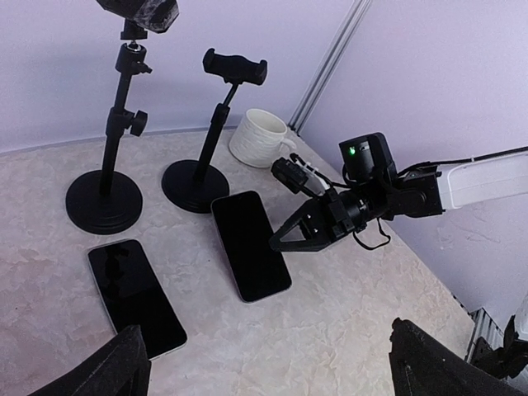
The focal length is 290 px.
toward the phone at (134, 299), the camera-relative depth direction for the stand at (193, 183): closer
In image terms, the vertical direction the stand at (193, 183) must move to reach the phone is down.
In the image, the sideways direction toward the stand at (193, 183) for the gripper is left.
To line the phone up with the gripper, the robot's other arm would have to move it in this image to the right.
